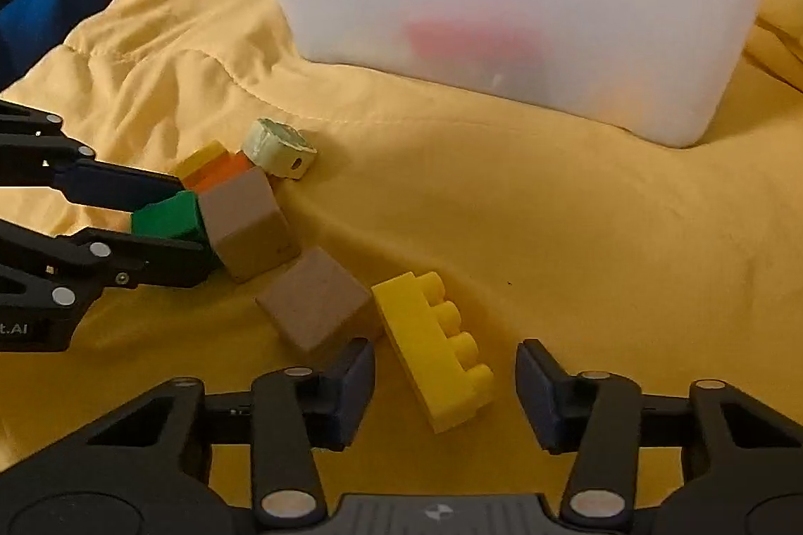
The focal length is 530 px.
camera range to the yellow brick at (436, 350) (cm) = 15.6
